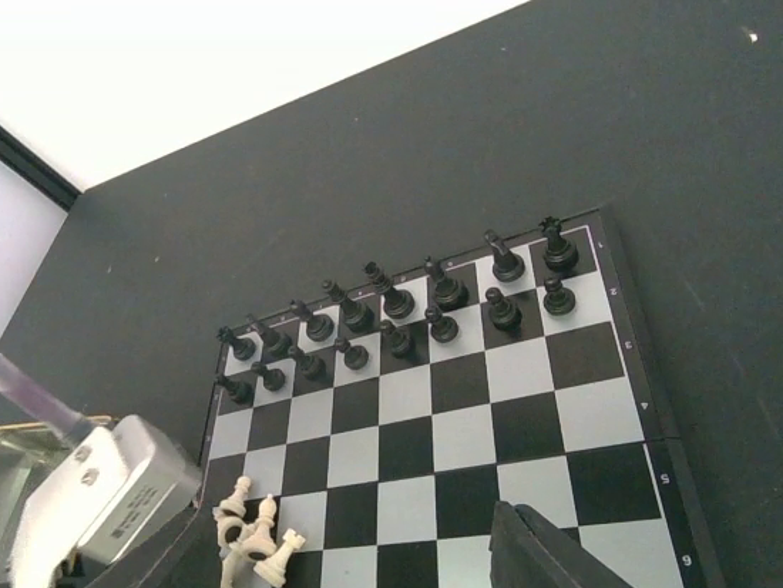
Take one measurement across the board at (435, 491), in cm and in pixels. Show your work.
Actual size ≈ 18.7 cm
Edge pixels: (301, 532), (672, 421)
Size in pixels = sqrt((672 - 301)^2 + (532 - 421)^2) = 387 px
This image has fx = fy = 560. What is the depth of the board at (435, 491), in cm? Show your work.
Distance from the camera = focal length * actual size / size in pixels = 560 * 18.7 / 387 = 27.1 cm
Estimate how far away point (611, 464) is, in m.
0.236
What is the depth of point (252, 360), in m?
0.394
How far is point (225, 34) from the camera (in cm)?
59.9
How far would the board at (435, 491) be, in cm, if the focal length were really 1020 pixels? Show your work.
Distance from the camera = focal length * actual size / size in pixels = 1020 * 18.7 / 387 = 49.3 cm
